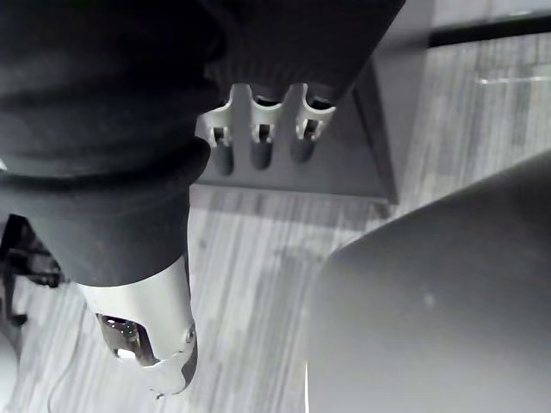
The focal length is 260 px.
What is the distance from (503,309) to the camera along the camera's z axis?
0.12m

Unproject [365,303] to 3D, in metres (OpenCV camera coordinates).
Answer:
(0.062, 0.057, 0.167)

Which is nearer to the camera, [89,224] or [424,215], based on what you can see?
[89,224]

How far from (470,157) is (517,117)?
0.386 ft

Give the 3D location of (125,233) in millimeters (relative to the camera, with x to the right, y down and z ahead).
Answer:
(-37, 5, 67)

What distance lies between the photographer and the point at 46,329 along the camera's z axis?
1179 mm

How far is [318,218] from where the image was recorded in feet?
2.29

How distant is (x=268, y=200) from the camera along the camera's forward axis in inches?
30.89

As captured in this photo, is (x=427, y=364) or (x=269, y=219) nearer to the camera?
(x=427, y=364)

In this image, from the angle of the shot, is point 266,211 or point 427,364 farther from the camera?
point 266,211

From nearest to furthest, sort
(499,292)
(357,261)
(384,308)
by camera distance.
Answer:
(499,292) → (384,308) → (357,261)

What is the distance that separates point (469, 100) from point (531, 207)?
0.60 m

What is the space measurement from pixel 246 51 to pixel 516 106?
2.413 feet

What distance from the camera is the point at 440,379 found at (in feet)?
0.42

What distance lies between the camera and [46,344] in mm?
1144

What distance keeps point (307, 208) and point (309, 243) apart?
99mm

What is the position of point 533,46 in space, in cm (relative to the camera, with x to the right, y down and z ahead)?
(57.2, -36.6, 54.1)

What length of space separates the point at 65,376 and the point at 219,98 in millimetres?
1399

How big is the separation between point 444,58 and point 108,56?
833 millimetres

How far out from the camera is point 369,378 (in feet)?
0.48

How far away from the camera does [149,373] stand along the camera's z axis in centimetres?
9.1

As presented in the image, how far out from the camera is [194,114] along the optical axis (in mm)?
60

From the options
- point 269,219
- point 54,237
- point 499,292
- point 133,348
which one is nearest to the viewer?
point 54,237
